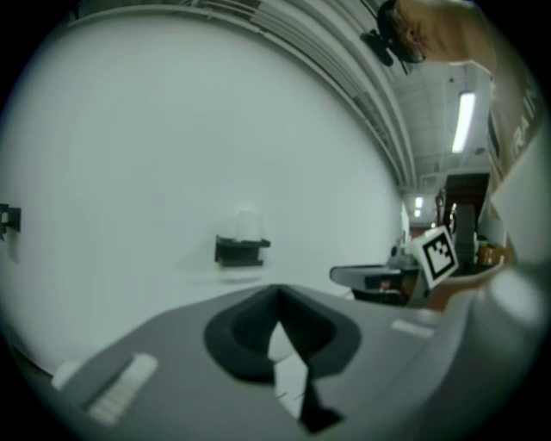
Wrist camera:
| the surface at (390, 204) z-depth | 189.0 cm |
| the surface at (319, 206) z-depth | 71.9 cm |
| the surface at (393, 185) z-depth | 216.8 cm |
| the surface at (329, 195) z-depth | 77.3 cm |
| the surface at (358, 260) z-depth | 106.8 cm |
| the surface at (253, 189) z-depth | 49.6 cm |
